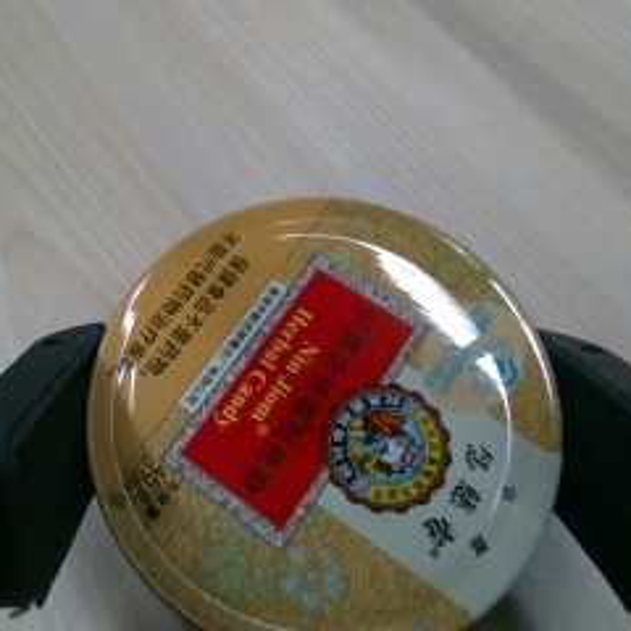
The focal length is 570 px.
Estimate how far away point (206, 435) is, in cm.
7.3
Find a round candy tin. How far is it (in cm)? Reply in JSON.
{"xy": [327, 419], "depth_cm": 7.3}
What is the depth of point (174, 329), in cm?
7.8
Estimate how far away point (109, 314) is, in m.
0.121
